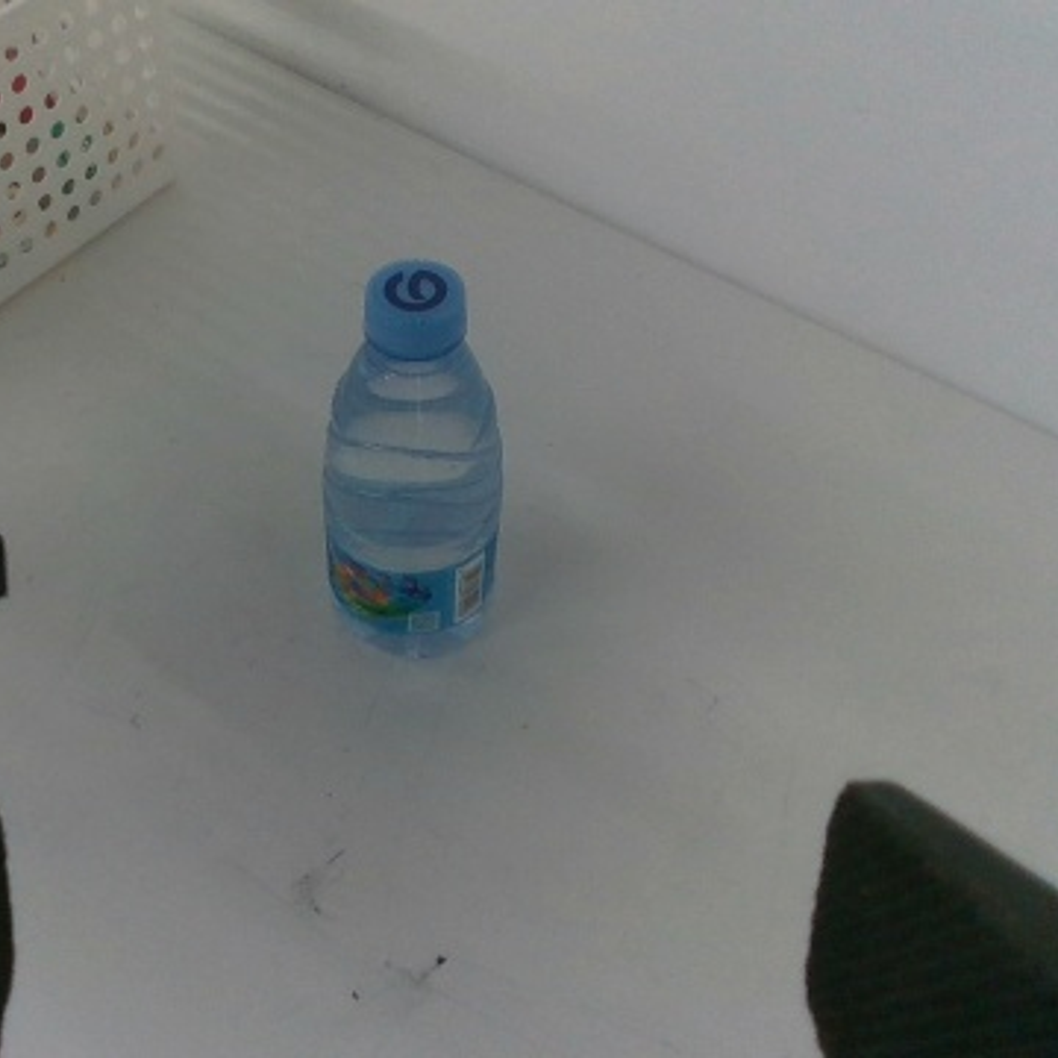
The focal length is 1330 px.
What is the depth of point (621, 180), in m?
0.687
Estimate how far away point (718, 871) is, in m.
0.468
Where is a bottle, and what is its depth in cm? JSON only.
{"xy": [415, 451], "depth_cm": 43.4}
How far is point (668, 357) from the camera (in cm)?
63.4
